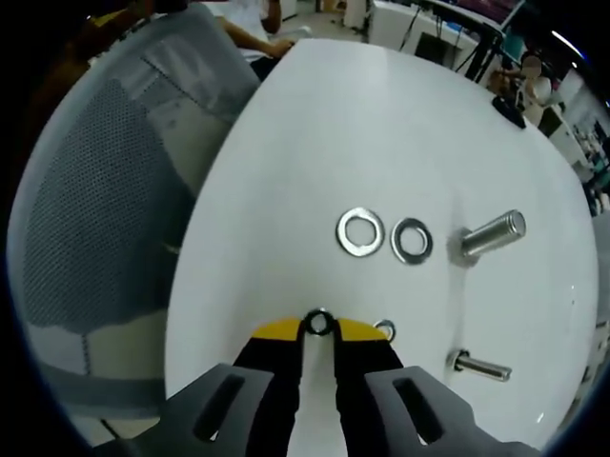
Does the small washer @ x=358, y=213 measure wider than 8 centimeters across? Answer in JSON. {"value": false}
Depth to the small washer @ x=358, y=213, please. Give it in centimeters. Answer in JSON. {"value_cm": 14.4}
